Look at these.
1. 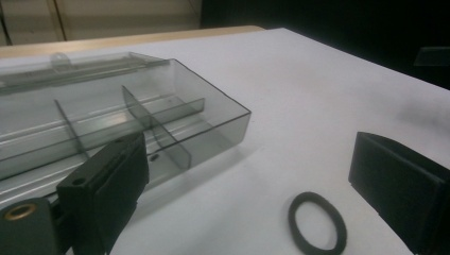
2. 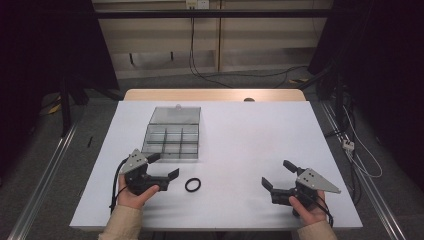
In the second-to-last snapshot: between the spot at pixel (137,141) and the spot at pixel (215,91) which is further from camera The spot at pixel (215,91)
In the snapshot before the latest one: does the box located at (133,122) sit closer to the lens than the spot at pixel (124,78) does Yes
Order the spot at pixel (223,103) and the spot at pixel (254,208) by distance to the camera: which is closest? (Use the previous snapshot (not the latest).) The spot at pixel (254,208)
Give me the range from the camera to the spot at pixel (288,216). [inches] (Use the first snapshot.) 6.9 inches
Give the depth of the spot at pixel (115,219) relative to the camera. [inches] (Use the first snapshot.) 2.6 inches
